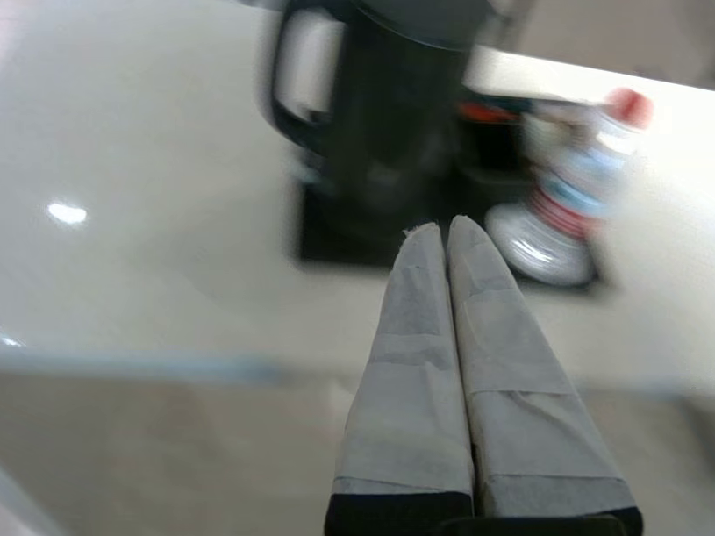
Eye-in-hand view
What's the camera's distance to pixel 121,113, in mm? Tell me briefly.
Pixel 121,113 appears at a camera distance of 660 millimeters.

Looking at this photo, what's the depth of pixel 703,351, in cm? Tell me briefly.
Pixel 703,351 is at a depth of 61.8 centimeters.

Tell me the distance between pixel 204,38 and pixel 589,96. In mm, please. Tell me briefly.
The distance separating pixel 204,38 and pixel 589,96 is roughly 607 millimeters.

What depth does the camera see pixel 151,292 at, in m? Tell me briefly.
In camera coordinates, pixel 151,292 has a depth of 0.526 meters.

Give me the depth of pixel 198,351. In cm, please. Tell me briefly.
Pixel 198,351 is at a depth of 50.2 centimeters.

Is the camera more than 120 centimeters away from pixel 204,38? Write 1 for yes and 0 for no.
0

